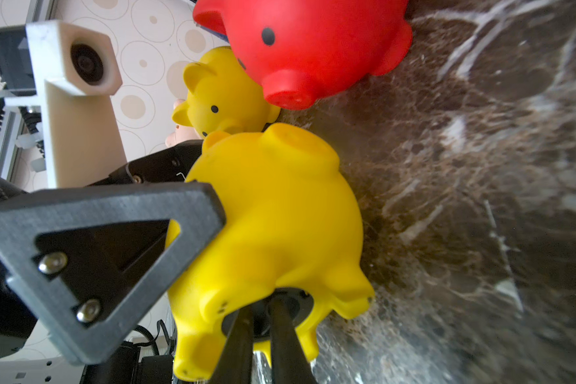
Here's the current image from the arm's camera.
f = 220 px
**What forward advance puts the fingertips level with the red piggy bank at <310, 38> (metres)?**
0.058 m

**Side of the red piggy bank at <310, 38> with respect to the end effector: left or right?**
right

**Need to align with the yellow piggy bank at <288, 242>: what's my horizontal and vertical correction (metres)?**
right 0.010 m, up 0.031 m

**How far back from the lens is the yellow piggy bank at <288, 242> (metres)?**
0.085 m

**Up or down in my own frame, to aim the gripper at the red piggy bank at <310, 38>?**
up

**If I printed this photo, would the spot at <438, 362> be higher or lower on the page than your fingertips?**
lower

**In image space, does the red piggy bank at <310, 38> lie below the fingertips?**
no

